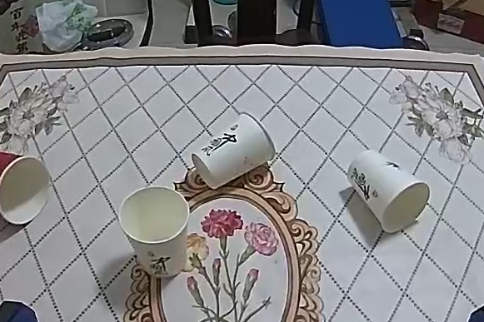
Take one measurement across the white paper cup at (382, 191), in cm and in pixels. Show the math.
True span: about 10.4 cm
Opposite edges: (349, 169), (418, 216)
Span in pixels = sqrt((418 - 349)^2 + (216 - 169)^2) = 83 px
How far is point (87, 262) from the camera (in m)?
0.583
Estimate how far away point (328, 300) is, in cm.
55.2
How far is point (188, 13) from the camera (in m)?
2.367
